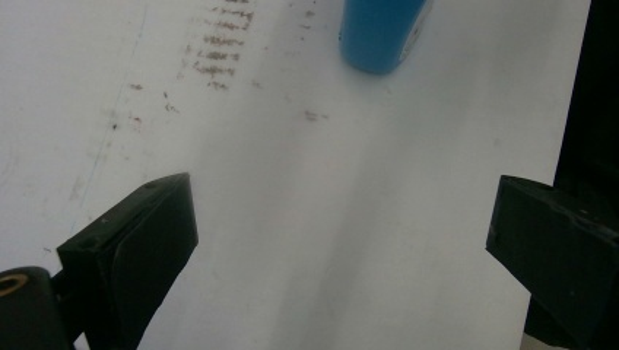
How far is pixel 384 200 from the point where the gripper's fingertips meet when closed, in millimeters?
100

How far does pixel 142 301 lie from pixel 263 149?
0.494ft

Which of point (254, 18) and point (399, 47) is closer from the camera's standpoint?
point (399, 47)

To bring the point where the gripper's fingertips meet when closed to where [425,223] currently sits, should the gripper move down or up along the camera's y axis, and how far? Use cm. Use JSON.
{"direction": "down", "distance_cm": 2.4}

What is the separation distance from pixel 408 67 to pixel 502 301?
162mm

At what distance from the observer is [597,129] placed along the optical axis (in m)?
0.32

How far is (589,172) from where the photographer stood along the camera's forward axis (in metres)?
0.31

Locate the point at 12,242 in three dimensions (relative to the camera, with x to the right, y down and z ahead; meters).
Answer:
(-0.202, 0.046, 0.214)

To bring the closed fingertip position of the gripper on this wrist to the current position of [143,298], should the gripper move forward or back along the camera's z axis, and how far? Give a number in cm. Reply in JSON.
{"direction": "back", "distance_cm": 4.4}

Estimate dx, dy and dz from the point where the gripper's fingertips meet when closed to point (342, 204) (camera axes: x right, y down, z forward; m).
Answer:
(0.011, 0.012, 0.093)

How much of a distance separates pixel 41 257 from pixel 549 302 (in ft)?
0.90

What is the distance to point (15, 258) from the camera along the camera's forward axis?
8.36 inches

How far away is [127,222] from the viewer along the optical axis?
6.8 cm

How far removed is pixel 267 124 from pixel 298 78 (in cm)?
3.9

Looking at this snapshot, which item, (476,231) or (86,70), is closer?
(476,231)

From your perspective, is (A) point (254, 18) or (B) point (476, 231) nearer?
(B) point (476, 231)

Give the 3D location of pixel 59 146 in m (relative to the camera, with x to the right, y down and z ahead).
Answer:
(-0.176, -0.020, 0.221)

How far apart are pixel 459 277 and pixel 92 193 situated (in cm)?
24.8

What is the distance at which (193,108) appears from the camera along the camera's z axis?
8.64 inches

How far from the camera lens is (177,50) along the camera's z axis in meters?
0.23

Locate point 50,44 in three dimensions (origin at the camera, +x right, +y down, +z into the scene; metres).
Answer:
(-0.191, -0.096, 0.231)

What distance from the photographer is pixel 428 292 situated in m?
0.20

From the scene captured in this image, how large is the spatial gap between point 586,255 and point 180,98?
0.23 metres

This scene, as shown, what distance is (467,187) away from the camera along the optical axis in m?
0.20

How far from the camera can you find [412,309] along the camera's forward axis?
0.20 m
